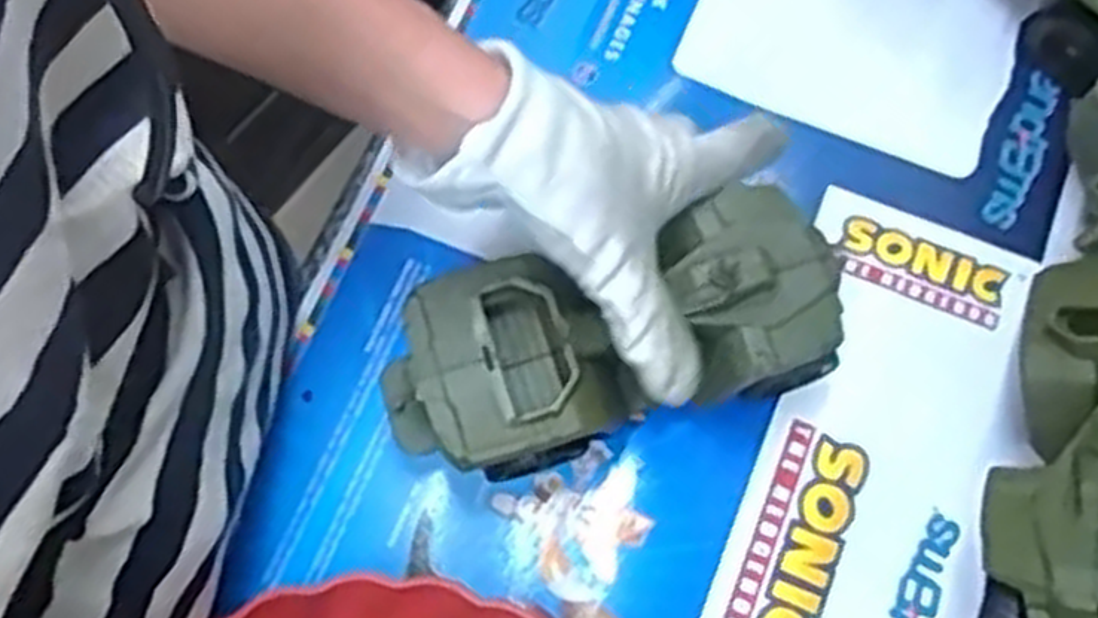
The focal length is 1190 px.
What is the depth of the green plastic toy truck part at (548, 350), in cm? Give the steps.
Endpoints: (384, 403), (841, 265)
True span ≈ 19.7 cm
Apparent span = √((841 − 384)² + (403 − 265)²) = 477 px
Distance from the camera = focal length × true span ÷ apparent span = 1190 × 19.7 ÷ 477 = 49.1 cm
